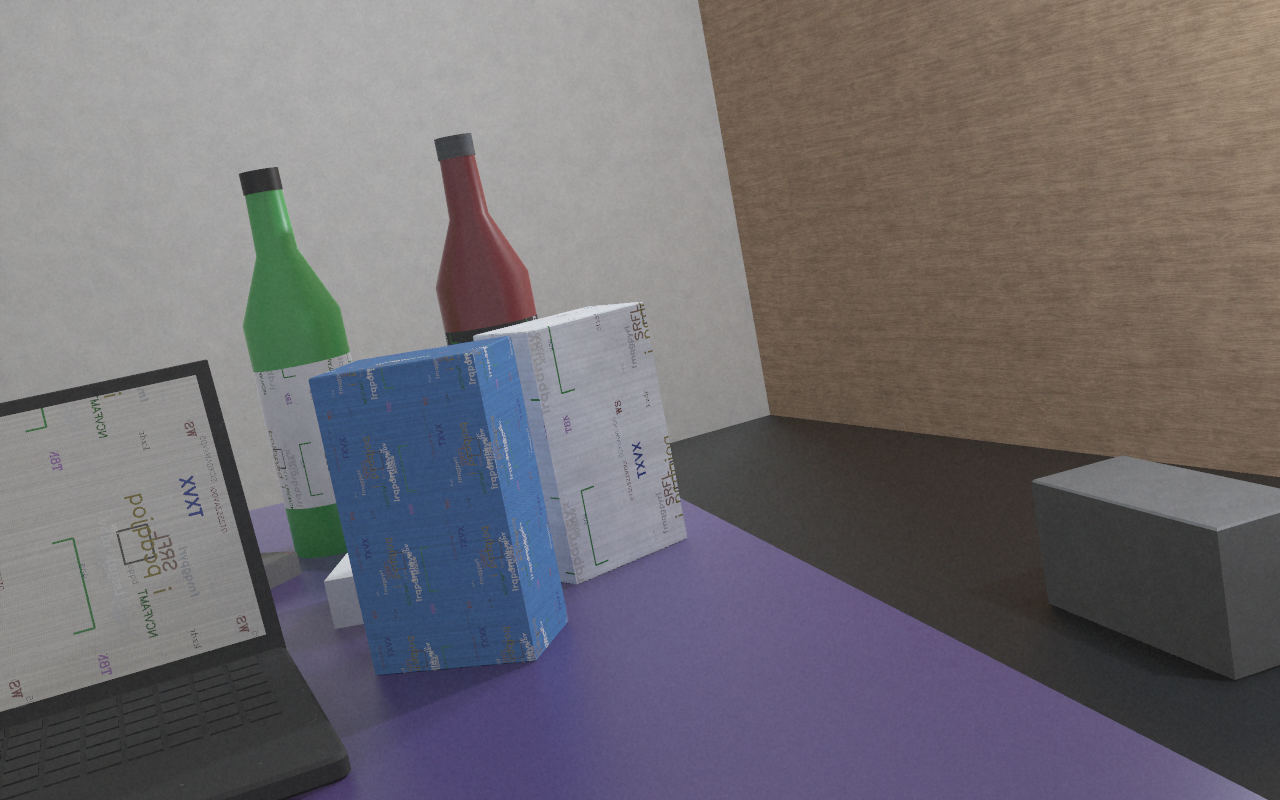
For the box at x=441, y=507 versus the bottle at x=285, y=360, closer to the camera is the box.
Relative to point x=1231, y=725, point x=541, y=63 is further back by 107.3 inches.
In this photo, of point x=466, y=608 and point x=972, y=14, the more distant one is point x=972, y=14.
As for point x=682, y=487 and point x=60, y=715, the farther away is point x=682, y=487.
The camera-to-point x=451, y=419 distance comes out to 26.9 inches.
